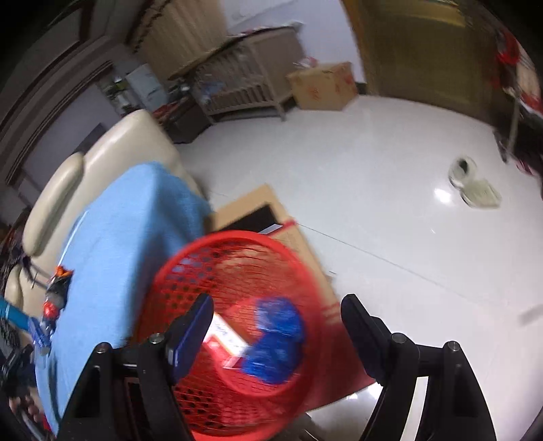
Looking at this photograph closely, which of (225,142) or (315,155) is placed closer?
(315,155)

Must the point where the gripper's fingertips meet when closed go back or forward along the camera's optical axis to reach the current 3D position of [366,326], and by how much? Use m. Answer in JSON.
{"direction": "back", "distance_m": 0.049}

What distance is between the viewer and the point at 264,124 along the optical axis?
1785 mm

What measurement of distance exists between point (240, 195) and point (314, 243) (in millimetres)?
619

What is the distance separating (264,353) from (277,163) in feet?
4.145

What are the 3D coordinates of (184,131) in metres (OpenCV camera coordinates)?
(-1.128, -1.364, 2.212)

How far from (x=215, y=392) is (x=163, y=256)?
8.37 inches

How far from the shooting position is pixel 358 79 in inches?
56.86

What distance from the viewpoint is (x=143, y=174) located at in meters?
0.415

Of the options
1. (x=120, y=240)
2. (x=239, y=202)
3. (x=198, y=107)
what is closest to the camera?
(x=120, y=240)

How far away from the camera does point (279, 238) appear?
0.387 m

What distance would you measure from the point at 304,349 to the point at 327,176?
1005mm

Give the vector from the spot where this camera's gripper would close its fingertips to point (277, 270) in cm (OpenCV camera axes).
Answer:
(0.4, 0.5, 14.1)

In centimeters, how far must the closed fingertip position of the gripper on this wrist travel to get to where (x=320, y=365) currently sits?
6.9

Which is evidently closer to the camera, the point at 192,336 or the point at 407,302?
the point at 192,336

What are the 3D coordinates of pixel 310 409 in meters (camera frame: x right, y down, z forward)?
(0.047, 0.222, 0.202)

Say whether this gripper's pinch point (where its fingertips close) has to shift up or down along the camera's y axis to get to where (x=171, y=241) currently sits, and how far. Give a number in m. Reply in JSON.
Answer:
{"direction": "up", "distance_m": 0.034}

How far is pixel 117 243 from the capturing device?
0.886 ft

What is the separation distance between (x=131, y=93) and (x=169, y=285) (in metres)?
5.073

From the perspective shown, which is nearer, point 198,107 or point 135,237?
point 135,237

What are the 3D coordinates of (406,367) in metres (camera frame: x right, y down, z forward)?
(0.047, 0.046, 0.053)

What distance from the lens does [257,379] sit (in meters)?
0.256

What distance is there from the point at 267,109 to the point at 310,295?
7.025 feet

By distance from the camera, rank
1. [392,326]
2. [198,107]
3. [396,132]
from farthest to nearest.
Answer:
[198,107]
[396,132]
[392,326]

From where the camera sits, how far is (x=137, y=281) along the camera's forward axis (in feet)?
0.710

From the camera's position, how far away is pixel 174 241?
29.7cm

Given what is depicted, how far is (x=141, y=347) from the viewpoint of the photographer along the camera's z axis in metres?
0.062
